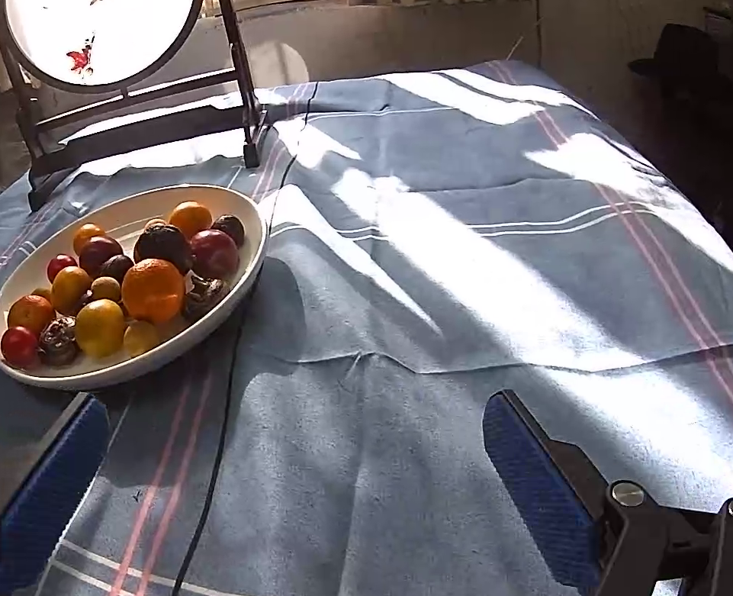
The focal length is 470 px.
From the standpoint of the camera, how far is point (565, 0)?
1.010m

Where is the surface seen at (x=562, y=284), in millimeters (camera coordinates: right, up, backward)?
(142, 8, -319)

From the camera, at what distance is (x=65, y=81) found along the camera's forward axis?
1.632 ft

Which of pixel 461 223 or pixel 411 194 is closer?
pixel 461 223

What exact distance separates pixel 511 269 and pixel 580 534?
28.7cm

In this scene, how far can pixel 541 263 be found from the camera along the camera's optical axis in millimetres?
340

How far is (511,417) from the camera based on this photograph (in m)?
0.102

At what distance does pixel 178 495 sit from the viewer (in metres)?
0.222

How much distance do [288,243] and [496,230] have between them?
0.174 m

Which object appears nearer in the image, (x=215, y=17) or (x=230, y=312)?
(x=230, y=312)

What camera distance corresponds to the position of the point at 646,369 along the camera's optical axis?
246mm

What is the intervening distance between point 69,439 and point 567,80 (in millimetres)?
1379

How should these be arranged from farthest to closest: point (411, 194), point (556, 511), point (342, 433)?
point (411, 194), point (342, 433), point (556, 511)

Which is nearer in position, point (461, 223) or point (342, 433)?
point (342, 433)

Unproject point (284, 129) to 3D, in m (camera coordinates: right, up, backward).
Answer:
(-0.112, 0.239, -0.630)

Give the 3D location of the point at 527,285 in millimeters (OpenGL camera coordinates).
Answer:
(116, 8, -324)

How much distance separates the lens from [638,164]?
16.32 inches

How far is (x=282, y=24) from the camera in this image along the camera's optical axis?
3.581 feet

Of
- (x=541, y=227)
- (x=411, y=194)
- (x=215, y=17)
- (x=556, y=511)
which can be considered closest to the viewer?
(x=556, y=511)

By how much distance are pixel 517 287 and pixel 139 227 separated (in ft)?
1.157

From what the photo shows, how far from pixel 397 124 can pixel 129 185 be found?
1.197ft

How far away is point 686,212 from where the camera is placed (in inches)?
13.92

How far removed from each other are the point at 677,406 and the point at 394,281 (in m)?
0.216
